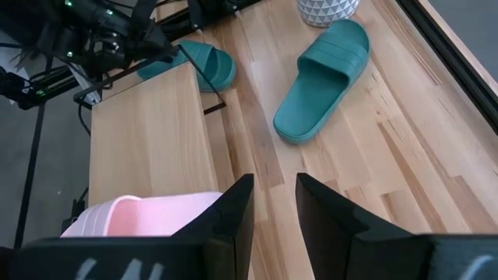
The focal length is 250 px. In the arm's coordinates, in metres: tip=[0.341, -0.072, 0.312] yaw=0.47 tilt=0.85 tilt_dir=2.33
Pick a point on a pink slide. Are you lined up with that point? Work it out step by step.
Pink slide: at (130, 216)
Spot straight below the gripper: (324, 237)
Error right in the picture ≈ -0.206 m
Error up in the picture ≈ 0.015 m
Picture right, in the arm's axes = (cos(yaw), sin(yaw)) = (cos(0.47), sin(0.47)) = (0.892, 0.453)
Picture up, in the arm's axes = (-sin(yaw), cos(yaw)) = (-0.453, 0.892)
Move = error right * picture right + error up * picture up = -0.206 * (0.892, 0.453) + 0.015 * (-0.453, 0.892) = (-0.191, -0.080) m
New position = tip + move = (0.341, -0.072) + (-0.191, -0.080) = (0.150, -0.152) m
Distance to move = sqrt((-0.191)^2 + (-0.080)^2) = 0.207 m
Lined up (within 0.02 m)? 0.207 >= 0.02, so no
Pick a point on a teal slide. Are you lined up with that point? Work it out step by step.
Teal slide: at (332, 61)
Spot straight below the gripper: (324, 237)
Error right in the picture ≈ 0.051 m
Error up in the picture ≈ 0.279 m
Picture right, in the arm's axes = (cos(yaw), sin(yaw)) = (cos(0.47), sin(0.47)) = (0.892, 0.453)
Picture up, in the arm's axes = (-sin(yaw), cos(yaw)) = (-0.453, 0.892)
Move = error right * picture right + error up * picture up = 0.051 * (0.892, 0.453) + 0.279 * (-0.453, 0.892) = (-0.081, 0.272) m
New position = tip + move = (0.341, -0.072) + (-0.081, 0.272) = (0.260, 0.200) m
Distance to move = sqrt((-0.081)^2 + 0.272^2) = 0.284 m
Lined up (within 0.02 m)? 0.284 >= 0.02, so no
